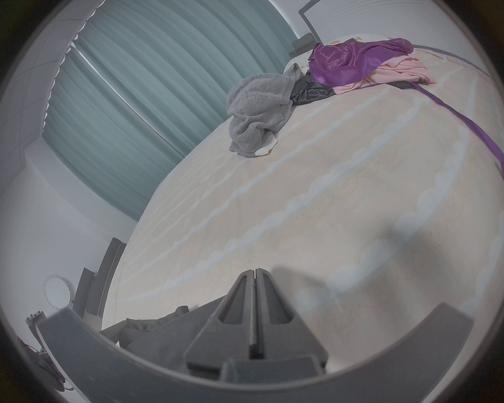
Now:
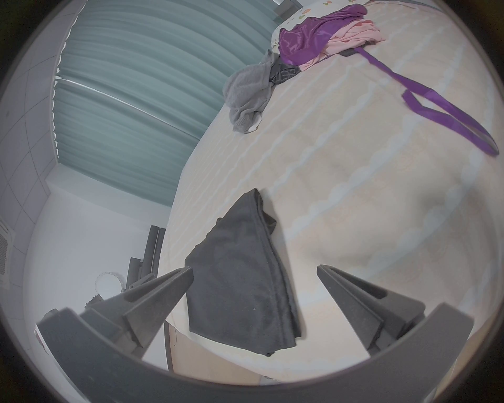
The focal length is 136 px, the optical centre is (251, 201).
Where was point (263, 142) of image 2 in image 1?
[285, 175]
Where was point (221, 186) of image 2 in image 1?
[195, 232]
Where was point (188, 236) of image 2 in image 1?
[139, 287]
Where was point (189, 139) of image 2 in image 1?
[175, 155]
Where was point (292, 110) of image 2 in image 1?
[340, 135]
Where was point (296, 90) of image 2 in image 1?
[338, 112]
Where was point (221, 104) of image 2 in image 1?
[217, 125]
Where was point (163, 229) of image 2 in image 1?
[124, 244]
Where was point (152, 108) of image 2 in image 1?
[145, 110]
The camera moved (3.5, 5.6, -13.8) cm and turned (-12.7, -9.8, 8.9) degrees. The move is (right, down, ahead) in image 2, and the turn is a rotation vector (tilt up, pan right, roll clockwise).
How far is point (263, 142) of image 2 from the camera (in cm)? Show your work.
In image 1: (285, 175)
Lens distortion: small
Without the rotation = (285, 175) rotated by (12.7, 9.8, -8.9) degrees = (307, 131)
Disparity in x = 307 - 263 = 44 px
Pixels from centre = 307 - 251 = 56 px
Depth = (focal length * move right - pixels from centre * move ahead) / disparity = (136 * 3.5 - 56 * (-13.8)) / 44 = (476 - (-772.8)) / 44 = 1248.8 / 44 = 28.4 cm
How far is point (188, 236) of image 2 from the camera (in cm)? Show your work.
In image 1: (139, 287)
Lens distortion: too large to triangulate
Depth ~ 46.0 cm
